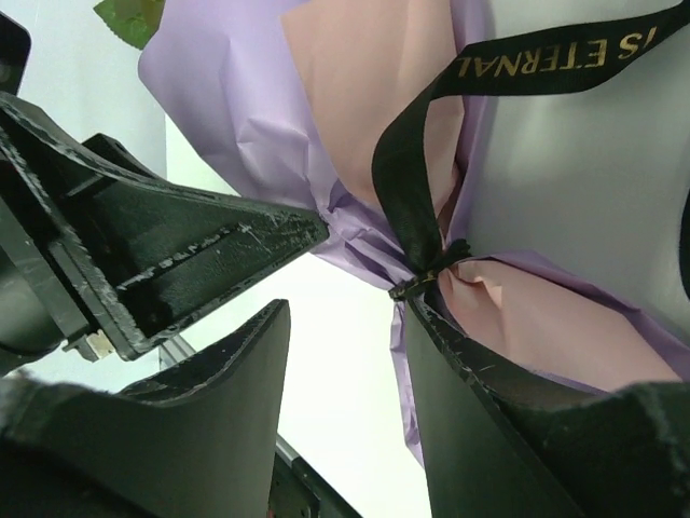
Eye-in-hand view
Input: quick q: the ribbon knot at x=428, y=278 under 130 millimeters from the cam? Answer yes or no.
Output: no
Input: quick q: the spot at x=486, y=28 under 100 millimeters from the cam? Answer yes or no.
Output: no
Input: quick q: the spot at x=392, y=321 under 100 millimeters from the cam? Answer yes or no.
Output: no
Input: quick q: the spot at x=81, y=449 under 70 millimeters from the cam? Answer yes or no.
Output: yes
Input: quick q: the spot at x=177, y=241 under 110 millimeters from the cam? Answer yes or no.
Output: no
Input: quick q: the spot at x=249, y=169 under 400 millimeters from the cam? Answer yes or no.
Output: yes
